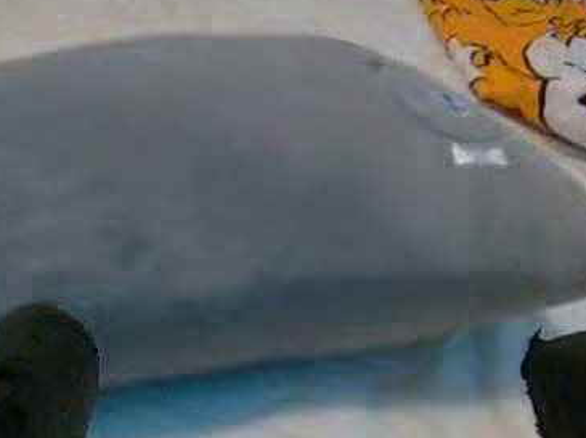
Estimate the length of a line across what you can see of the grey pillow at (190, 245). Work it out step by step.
Physical size ≈ 16.0 cm
Opposite edges: (162, 39), (208, 370)
Apparent size = √((208 - 162)² + (370 - 39)²) = 334 px
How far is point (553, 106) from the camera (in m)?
0.574
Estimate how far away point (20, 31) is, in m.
0.810
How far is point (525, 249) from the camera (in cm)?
28.4
